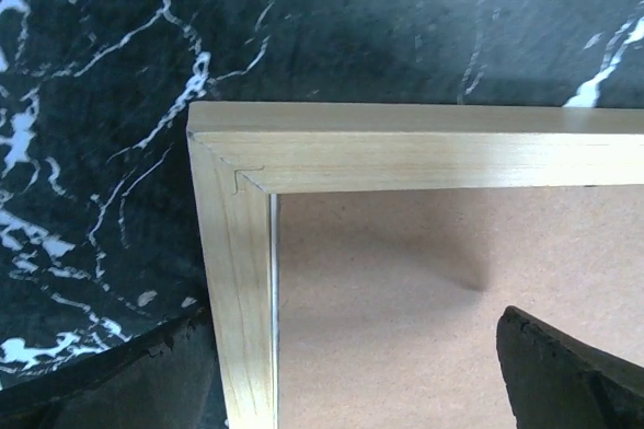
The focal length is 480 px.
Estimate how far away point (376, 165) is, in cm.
12.0
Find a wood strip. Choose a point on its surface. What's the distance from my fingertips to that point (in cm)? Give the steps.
Where the fingertips would meet: at (356, 313), depth: about 14.9 cm
Wood strip: at (234, 207), depth: about 11.7 cm
Forward = object depth - fingertip depth = 11.7 - 14.9 = -3.2 cm
Right of the fingertips: about -3.0 cm
Down from the fingertips: about -3.0 cm
Total distance = sqrt(forward^2 + right^2 + down^2) = sqrt((-3.2)^2 + (-3.0)^2 + (-3.0)^2) = 5.3 cm
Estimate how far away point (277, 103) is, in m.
0.11
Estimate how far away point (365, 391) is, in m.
0.19
